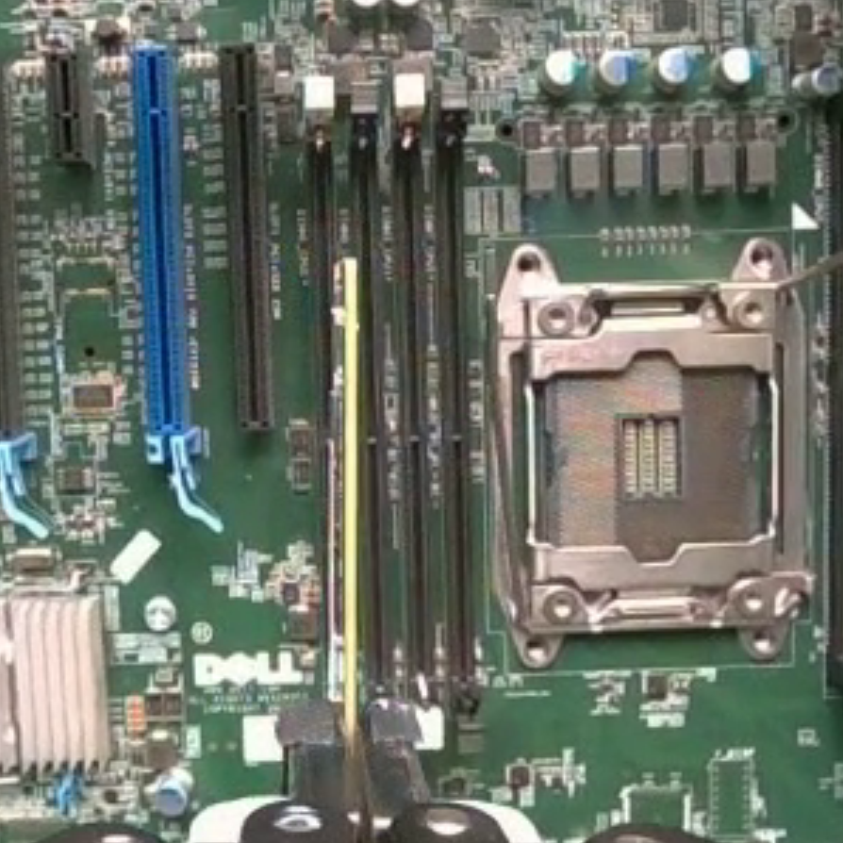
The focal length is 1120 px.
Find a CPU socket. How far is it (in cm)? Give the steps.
Location: (646, 431)
Edges: (642, 285), (655, 630)
Apparent size = √((655 - 642)² + (630 - 285)²) = 345 px
Physical size ≈ 8.3 cm
Depth = focal length × physical size / apparent size = 1120 × 8.3 / 345 = 26.9 cm
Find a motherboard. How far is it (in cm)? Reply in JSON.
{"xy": [338, 224], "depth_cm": 26.7}
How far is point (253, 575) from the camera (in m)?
0.275
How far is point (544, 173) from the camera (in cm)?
26.3
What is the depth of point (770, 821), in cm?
27.8
